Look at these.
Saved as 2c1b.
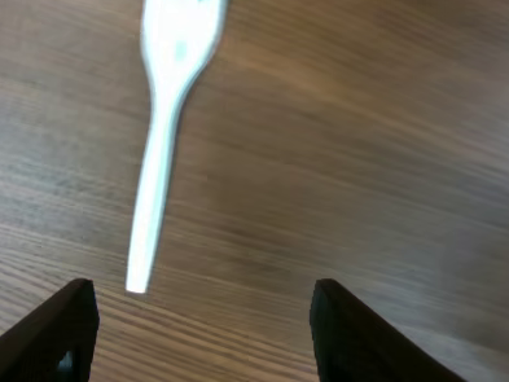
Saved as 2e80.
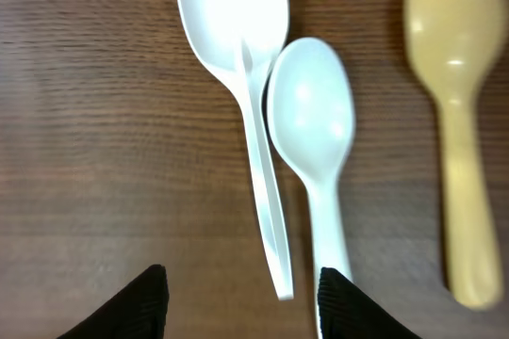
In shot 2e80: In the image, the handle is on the right.
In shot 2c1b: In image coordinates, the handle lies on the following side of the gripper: left.
